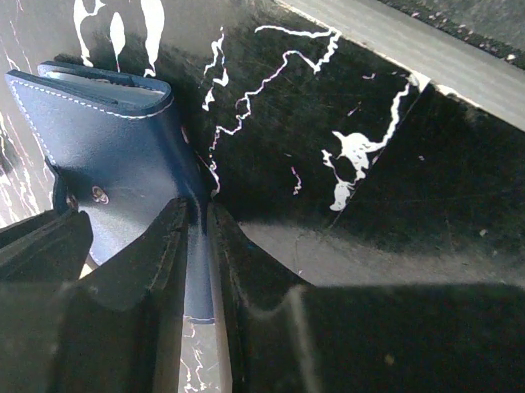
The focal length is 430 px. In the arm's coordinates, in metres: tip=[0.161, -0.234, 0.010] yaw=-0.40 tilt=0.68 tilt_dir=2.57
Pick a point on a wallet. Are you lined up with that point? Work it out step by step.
Wallet: pixel (101, 115)
Going straight down, the gripper lands at: (204, 201)
Gap right in the picture ≈ -0.029 m
Gap up in the picture ≈ 0.035 m
Picture right, in the arm's axes = (cos(yaw), sin(yaw)) = (cos(-0.40), sin(-0.40)) = (0.921, -0.389)
Picture up, in the arm's axes = (-sin(yaw), cos(yaw)) = (0.389, 0.921)
Move = gap right * picture right + gap up * picture up = -0.029 * (0.921, -0.389) + 0.035 * (0.389, 0.921) = (-0.013, 0.044) m
Target = tip + move = (0.161, -0.234) + (-0.013, 0.044) = (0.148, -0.190) m
Distance to move = sqrt((-0.013)^2 + 0.044^2) = 0.046 m
Lined up (within 0.02 m)? 0.046 >= 0.02, so no
